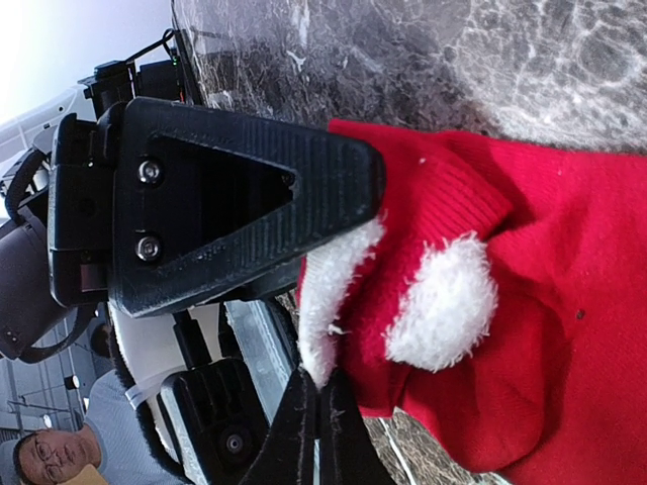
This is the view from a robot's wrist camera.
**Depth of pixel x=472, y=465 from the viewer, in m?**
Approximately 0.064 m.

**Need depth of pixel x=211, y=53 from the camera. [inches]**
Approximately 10.3 in.

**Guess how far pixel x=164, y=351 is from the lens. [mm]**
Approximately 120 mm.

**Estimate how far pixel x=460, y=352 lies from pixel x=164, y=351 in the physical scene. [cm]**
Approximately 10.6 cm.

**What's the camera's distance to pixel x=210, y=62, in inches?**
Approximately 10.7 in.

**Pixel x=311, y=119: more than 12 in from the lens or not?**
No.

